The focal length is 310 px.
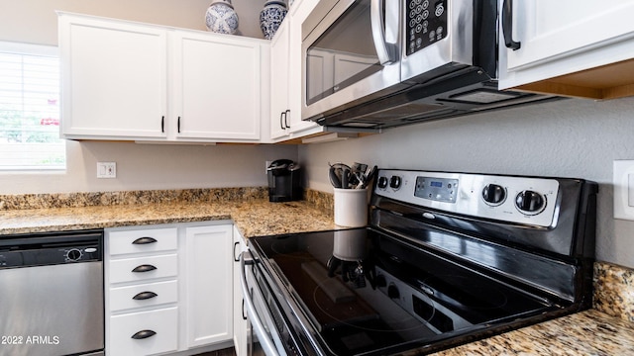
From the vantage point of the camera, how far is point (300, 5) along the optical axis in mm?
1571

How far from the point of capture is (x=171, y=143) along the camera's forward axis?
2248 millimetres

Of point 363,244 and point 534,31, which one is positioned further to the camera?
point 363,244

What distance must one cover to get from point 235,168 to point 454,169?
6.00ft

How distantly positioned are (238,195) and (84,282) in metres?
1.14

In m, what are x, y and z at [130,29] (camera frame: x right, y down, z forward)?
(-1.14, -0.91, 1.88)

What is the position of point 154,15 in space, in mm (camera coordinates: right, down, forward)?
(-1177, -1177, 2230)

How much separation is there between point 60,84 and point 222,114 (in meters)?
0.90

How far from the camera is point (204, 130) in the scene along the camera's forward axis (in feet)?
6.81

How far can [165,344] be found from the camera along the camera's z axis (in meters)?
1.74

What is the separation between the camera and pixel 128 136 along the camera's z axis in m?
1.93

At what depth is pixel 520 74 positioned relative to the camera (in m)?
0.53

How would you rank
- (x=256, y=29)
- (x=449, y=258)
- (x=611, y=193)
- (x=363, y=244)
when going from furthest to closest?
(x=256, y=29) → (x=363, y=244) → (x=449, y=258) → (x=611, y=193)

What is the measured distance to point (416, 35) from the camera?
65cm

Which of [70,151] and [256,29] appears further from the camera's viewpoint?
[256,29]

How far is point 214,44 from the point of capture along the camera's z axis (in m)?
2.07

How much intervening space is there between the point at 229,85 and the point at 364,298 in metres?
1.83

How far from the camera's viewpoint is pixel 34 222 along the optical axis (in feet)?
5.11

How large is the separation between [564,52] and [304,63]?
105 cm

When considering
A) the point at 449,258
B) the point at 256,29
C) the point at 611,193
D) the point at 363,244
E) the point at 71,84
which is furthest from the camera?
the point at 256,29

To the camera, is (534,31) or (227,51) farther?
(227,51)

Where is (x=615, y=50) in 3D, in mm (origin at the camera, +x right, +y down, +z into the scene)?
(398, -170, 411)

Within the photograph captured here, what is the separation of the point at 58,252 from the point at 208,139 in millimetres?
1001
